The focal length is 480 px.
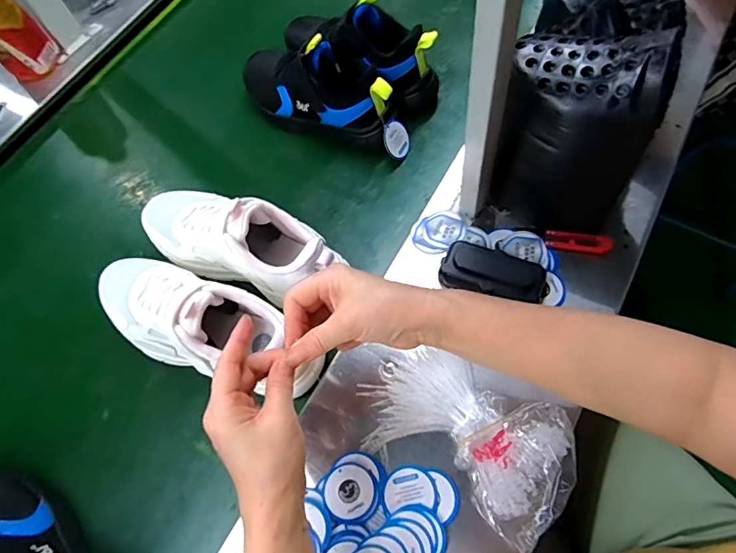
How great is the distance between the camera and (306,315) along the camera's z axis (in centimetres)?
41.1

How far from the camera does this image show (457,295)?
1.164 ft

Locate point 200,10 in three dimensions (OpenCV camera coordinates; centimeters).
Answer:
(-26.7, -42.6, 78.4)

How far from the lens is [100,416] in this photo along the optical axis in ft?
1.743

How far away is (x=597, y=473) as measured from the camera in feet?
1.815

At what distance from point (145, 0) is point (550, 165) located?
71.6 cm

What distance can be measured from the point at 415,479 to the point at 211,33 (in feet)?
2.335

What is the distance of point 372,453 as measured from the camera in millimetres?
450

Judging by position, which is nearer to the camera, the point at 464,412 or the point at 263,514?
the point at 263,514

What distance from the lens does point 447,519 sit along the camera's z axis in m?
0.415

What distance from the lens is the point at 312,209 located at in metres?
0.612

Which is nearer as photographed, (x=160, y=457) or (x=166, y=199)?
(x=160, y=457)

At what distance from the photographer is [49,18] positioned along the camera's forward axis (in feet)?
2.320

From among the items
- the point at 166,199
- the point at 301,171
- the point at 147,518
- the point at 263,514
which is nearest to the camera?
the point at 263,514

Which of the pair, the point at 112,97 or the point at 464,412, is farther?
the point at 112,97

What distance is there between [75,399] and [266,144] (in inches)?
15.30

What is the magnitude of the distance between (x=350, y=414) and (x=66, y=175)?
519mm

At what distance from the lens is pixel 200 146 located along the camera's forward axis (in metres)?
0.683

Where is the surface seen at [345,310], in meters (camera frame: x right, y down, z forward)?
(-0.016, 0.026, 0.360)

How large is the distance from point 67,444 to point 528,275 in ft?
1.689

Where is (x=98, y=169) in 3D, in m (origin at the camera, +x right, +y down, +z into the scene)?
(-0.370, -0.147, 0.679)

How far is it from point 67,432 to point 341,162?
446mm

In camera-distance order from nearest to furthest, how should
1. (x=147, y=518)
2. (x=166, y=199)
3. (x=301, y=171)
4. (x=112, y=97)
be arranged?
(x=147, y=518)
(x=166, y=199)
(x=301, y=171)
(x=112, y=97)
